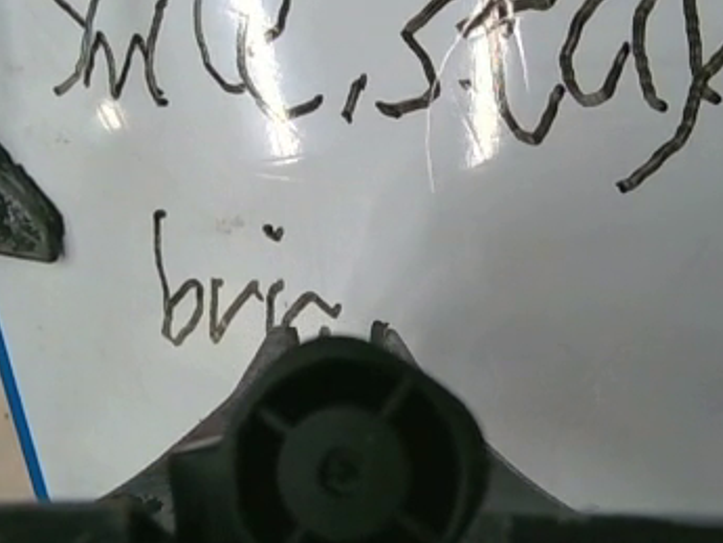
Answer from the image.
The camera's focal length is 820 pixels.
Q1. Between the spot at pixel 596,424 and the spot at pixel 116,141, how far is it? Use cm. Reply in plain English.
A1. Best guess: 13.4 centimeters.

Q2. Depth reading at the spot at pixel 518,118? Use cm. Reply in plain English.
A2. 15.4 centimeters, roughly.

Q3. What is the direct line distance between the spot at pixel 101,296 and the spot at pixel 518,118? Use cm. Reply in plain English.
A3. About 13.2 centimeters.

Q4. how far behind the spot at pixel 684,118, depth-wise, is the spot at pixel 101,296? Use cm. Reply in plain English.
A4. The spot at pixel 101,296 is 9.0 centimeters farther back.

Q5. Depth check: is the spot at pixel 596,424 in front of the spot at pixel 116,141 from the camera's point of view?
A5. Yes.

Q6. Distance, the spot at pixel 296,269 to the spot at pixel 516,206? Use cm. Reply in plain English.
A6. Somewhere around 5.9 centimeters.

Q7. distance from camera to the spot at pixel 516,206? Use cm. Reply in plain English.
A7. It's roughly 16.2 centimeters from the lens.

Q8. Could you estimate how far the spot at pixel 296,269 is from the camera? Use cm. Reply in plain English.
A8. About 19.6 centimeters from the camera.

